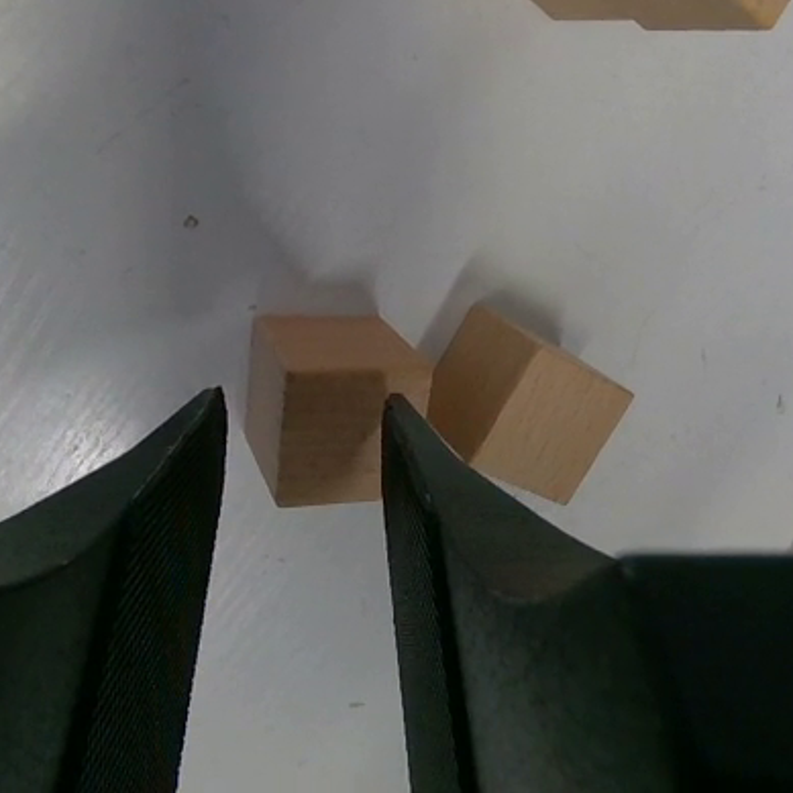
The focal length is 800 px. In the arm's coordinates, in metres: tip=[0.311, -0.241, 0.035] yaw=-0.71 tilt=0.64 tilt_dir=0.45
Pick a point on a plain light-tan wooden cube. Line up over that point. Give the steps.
Plain light-tan wooden cube: pixel (323, 376)
Going straight down, the gripper lands at: (298, 404)
Gap right in the picture ≈ 0.005 m
Gap up in the picture ≈ 0.005 m
Picture right, in the arm's axes = (cos(yaw), sin(yaw)) = (cos(-0.71), sin(-0.71)) = (0.758, -0.652)
Picture up, in the arm's axes = (-sin(yaw), cos(yaw)) = (0.652, 0.758)
Move = gap right · picture right + gap up · picture up = 0.005 · (0.758, -0.652) + 0.005 · (0.652, 0.758) = (0.007, 0.001) m
New position = tip + move = (0.311, -0.241) + (0.007, 0.001) = (0.318, -0.240) m
Distance to move = √(0.007² + 0.001²) = 0.007 m
Already lined up (within 0.02 m)? 0.007 < 0.02, so yes
